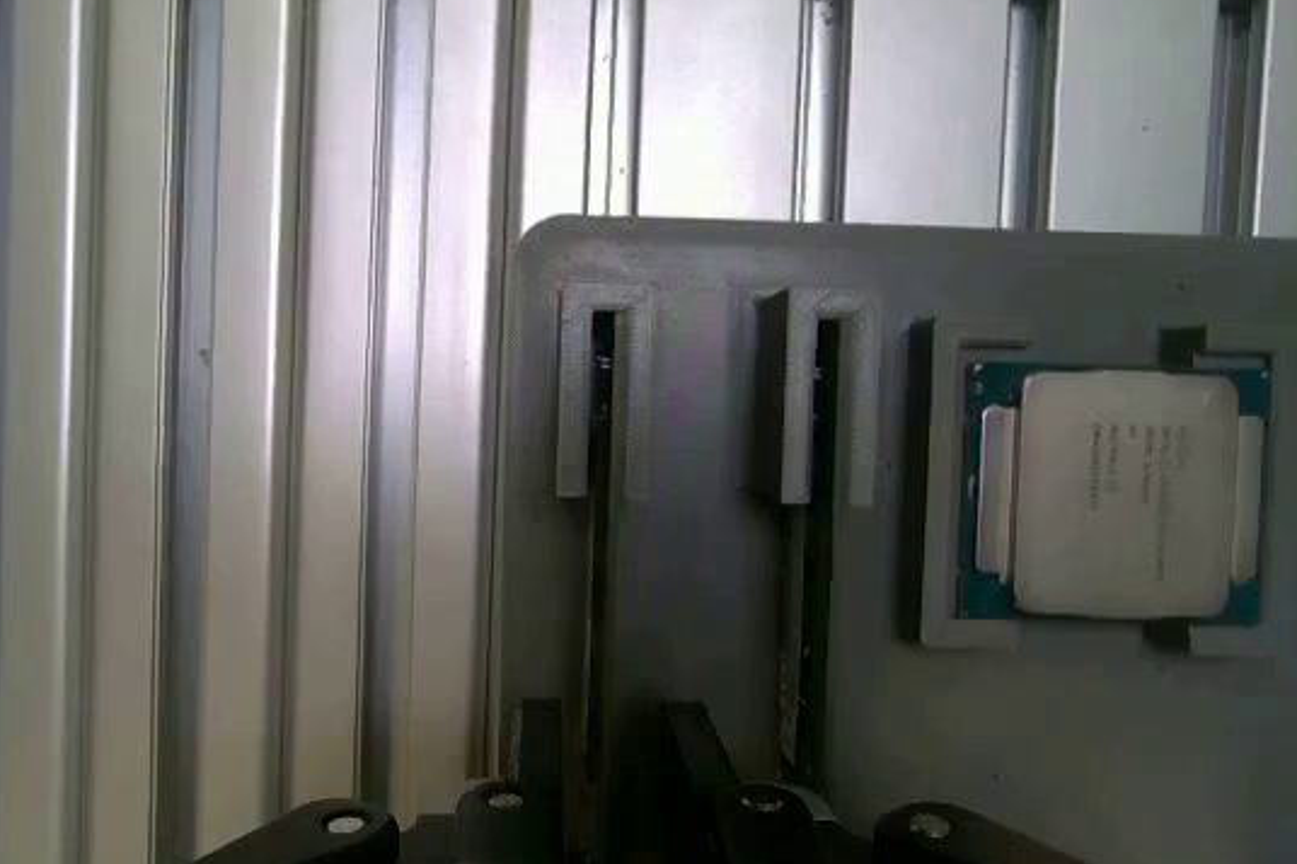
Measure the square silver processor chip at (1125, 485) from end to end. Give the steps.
Physical span ≈ 4.2 cm
Endpoints: (1120, 619), (1130, 372)
Apparent span = √((1130 - 1120)² + (619 - 372)²) = 247 px
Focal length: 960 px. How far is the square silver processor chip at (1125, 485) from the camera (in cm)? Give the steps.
Depth = focal length · physical span / apparent span = 960 · 4.2 / 247 = 16.3 cm
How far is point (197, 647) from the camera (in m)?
0.186
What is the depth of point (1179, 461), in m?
0.161
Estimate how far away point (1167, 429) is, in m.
0.161
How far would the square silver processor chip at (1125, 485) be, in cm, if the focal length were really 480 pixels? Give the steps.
Depth = focal length · physical span / apparent span = 480 · 4.2 / 247 = 8.2 cm
